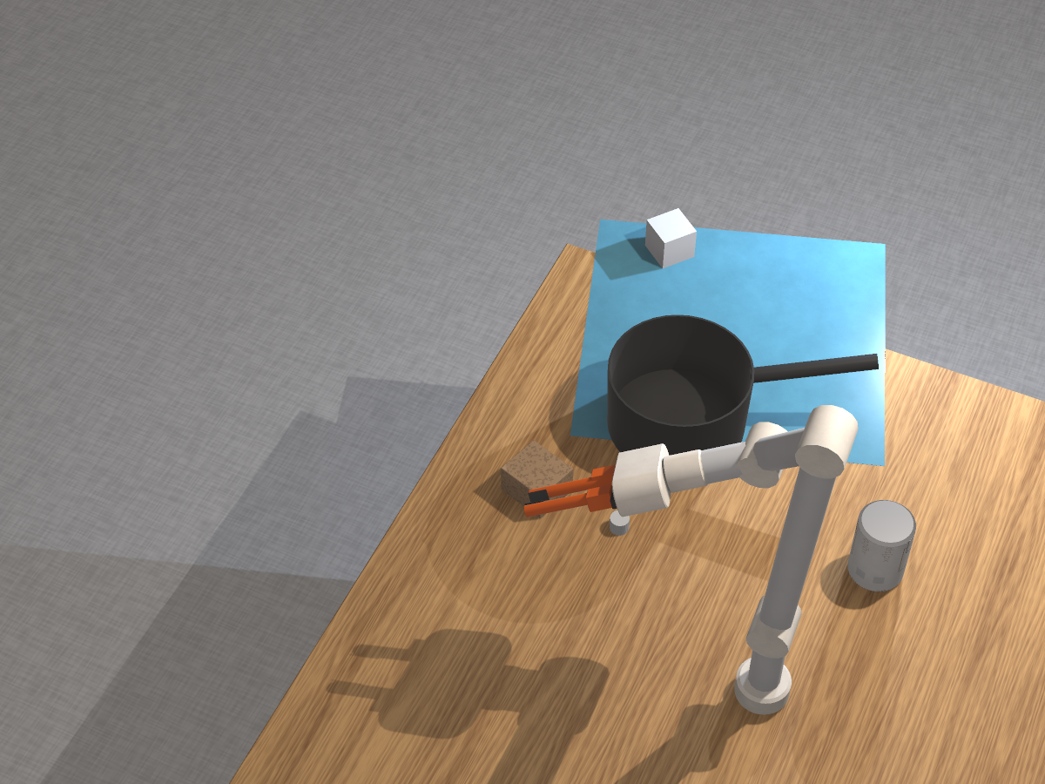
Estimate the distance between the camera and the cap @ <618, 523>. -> Approximately 248 centimetres.
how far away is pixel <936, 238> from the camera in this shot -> 391 centimetres, roughly.
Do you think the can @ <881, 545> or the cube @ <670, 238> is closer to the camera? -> The can sits closer.
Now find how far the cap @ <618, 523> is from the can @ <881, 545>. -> Around 35 centimetres, point to point.
